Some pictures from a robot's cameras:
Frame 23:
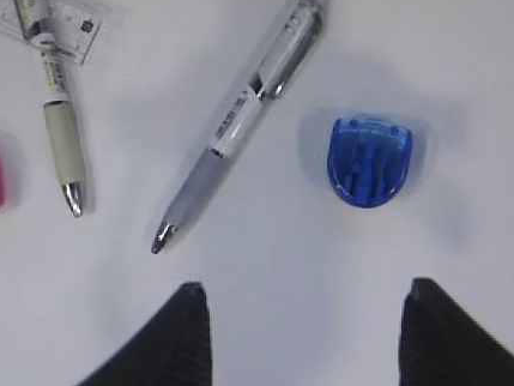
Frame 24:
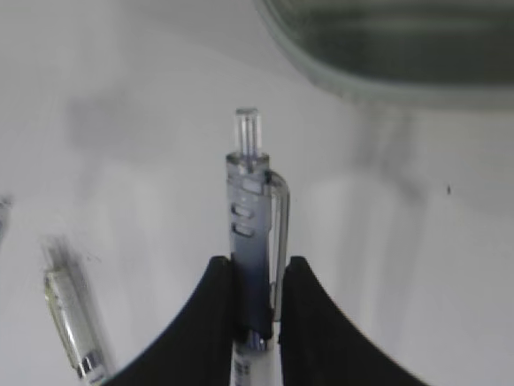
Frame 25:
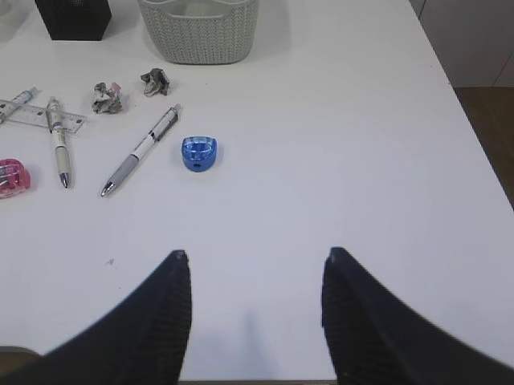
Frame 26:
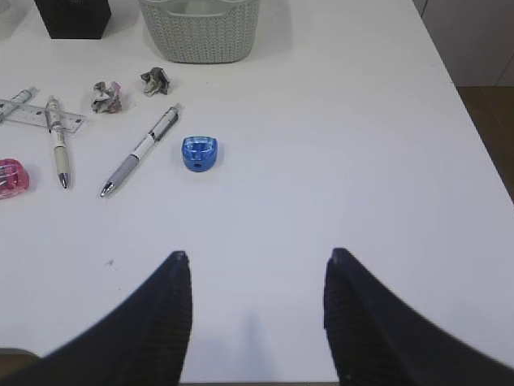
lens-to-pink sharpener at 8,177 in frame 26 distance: 15.7 inches
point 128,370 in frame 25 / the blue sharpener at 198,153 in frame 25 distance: 14.2 inches
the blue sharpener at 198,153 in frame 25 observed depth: 16.4 inches
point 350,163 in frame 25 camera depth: 17.0 inches
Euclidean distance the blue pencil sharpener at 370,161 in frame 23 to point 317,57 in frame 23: 2.3 inches
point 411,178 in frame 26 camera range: 16.5 inches
